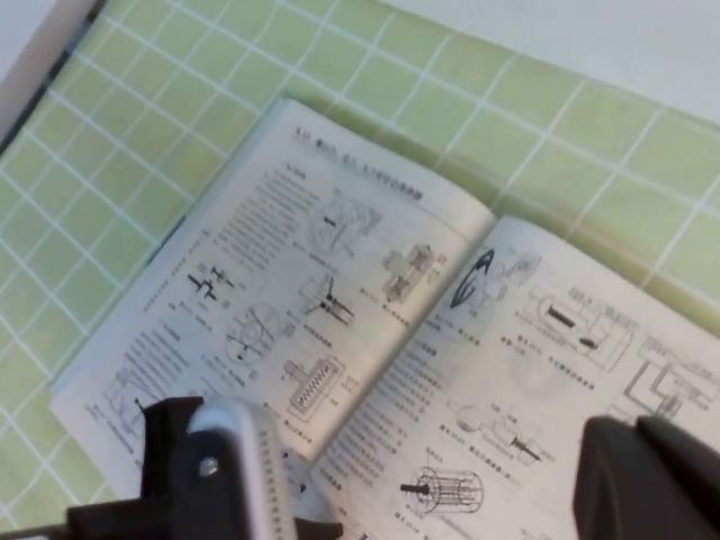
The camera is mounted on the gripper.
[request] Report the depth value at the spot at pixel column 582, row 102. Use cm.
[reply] 39.5 centimetres
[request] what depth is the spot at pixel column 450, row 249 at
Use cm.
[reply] 37.5 centimetres
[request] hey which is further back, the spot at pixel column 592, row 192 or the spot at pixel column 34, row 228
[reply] The spot at pixel column 34, row 228
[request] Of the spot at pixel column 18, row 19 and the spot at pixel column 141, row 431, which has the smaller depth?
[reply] The spot at pixel column 141, row 431
